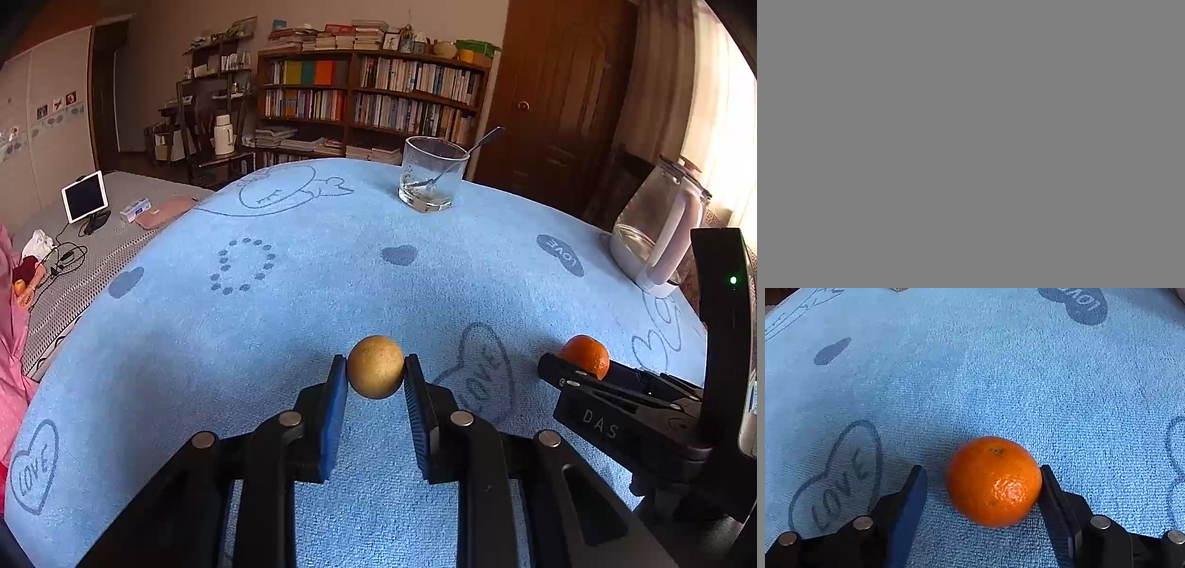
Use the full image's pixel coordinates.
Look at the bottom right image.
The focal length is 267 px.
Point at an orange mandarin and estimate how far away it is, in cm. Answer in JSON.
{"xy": [994, 481], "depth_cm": 9.4}
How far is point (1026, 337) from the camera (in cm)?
18.2
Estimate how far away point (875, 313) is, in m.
0.228
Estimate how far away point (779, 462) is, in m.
0.138
